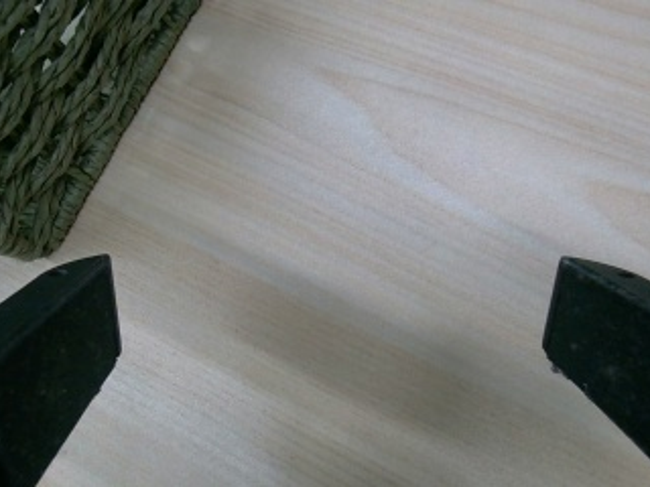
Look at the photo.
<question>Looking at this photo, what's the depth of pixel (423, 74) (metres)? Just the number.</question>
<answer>0.139</answer>
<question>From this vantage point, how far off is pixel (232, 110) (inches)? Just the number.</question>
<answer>5.5</answer>
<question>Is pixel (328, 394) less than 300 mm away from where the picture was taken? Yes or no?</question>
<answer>yes</answer>
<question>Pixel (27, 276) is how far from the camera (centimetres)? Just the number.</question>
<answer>13.3</answer>
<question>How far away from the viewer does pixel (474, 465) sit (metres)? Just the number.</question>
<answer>0.118</answer>
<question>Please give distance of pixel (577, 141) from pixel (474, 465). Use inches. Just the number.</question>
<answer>3.7</answer>
